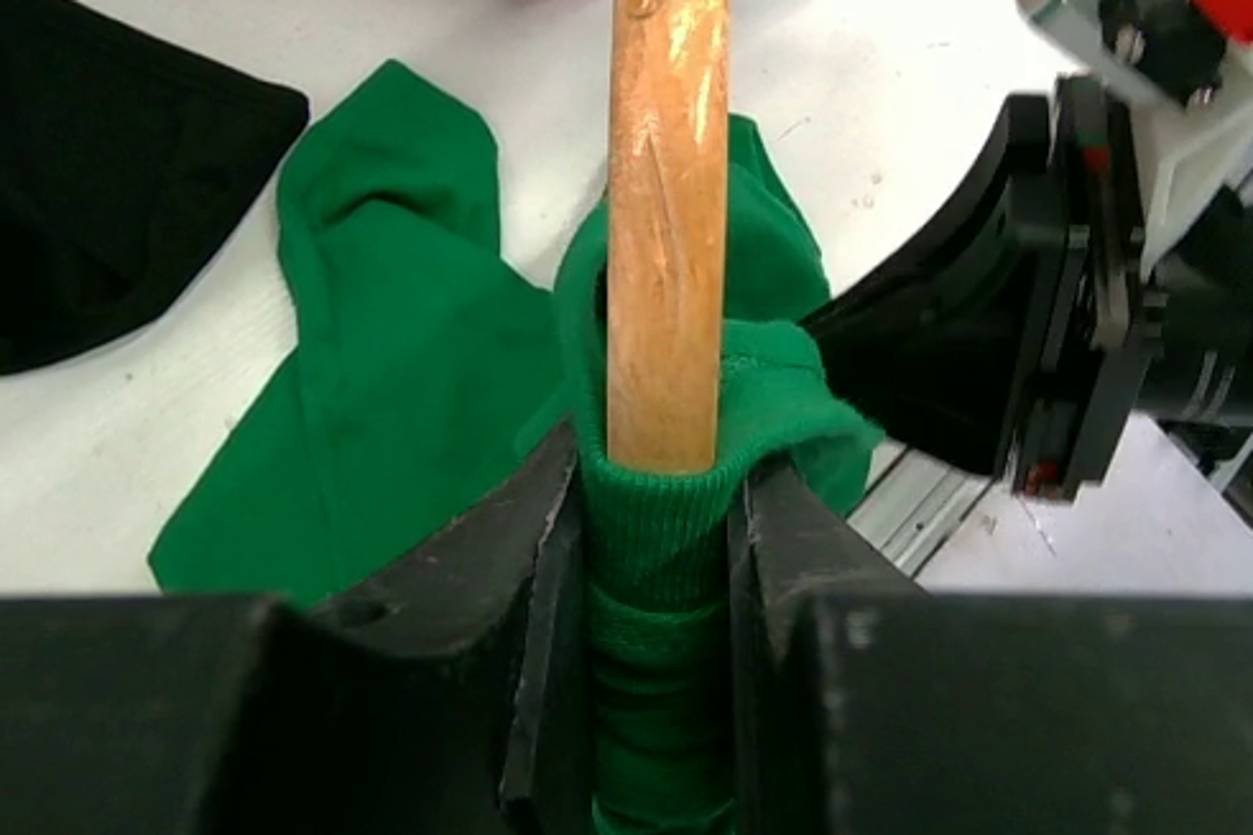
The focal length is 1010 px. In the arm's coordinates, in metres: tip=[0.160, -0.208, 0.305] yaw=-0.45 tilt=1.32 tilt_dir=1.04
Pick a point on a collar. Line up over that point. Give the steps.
Collar: at (659, 540)
Going straight down, the gripper lands at: (501, 639)
Offset right in the image ≈ -0.011 m, ignoring height (the point only appears right of the landing spot because of the viewpoint)
Offset up in the image ≈ -0.025 m, ignoring height (the point only appears above the landing spot because of the viewpoint)
Image right, in the arm's axes = (cos(yaw), sin(yaw)) = (cos(-0.45), sin(-0.45)) = (0.900, -0.435)
Image up, in the arm's axes = (-sin(yaw), cos(yaw)) = (0.435, 0.900)
Move = offset right × image right + offset up × image up = -0.011 × (0.900, -0.435) + (-0.025) × (0.435, 0.900) = (-0.021, -0.018) m
Goal = tip + move = (0.160, -0.208) + (-0.021, -0.018) = (0.139, -0.226) m
Length of the move = √((-0.021)² + (-0.018)²) = 0.028 m
Already lined up (within 0.02 m)? 0.028 ≥ 0.02, so no
